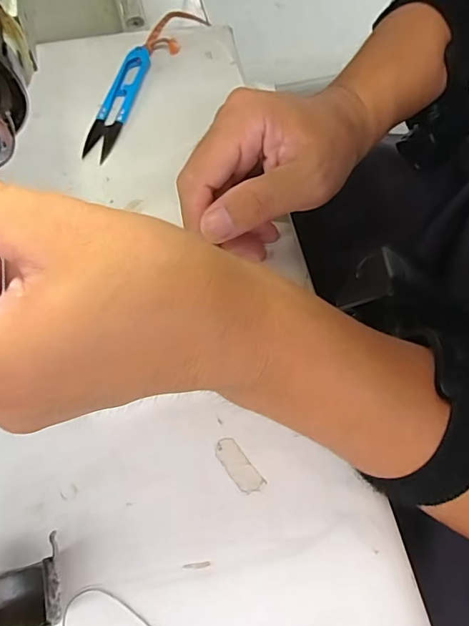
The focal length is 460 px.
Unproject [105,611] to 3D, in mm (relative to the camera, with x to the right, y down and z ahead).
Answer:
(-59, 137, 199)

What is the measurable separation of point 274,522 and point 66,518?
0.103m

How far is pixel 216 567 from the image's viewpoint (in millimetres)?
209

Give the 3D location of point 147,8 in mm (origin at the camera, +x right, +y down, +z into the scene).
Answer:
(-80, -277, 441)

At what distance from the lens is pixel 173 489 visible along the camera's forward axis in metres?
0.226

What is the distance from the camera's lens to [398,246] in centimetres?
43.6

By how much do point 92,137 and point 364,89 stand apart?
0.182 m

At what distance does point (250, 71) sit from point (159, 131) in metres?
0.442

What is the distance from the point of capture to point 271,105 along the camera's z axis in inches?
9.80

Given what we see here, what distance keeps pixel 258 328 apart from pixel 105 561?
14.5 centimetres

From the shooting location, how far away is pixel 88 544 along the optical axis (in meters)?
0.213

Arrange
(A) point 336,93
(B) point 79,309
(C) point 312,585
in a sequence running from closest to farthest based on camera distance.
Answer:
(B) point 79,309, (C) point 312,585, (A) point 336,93

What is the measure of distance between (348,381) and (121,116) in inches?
10.67

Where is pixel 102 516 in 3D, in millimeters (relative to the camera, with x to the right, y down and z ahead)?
(-66, 101, 220)

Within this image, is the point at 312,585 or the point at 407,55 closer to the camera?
the point at 312,585

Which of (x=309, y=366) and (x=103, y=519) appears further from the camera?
(x=103, y=519)

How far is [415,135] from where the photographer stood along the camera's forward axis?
0.347m

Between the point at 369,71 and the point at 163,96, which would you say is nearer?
the point at 369,71

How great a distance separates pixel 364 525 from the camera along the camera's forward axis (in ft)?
0.722

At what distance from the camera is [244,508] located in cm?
22.2

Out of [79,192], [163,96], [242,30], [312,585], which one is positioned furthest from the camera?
[242,30]

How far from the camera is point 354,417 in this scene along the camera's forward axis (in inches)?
6.37

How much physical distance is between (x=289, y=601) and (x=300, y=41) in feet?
2.485
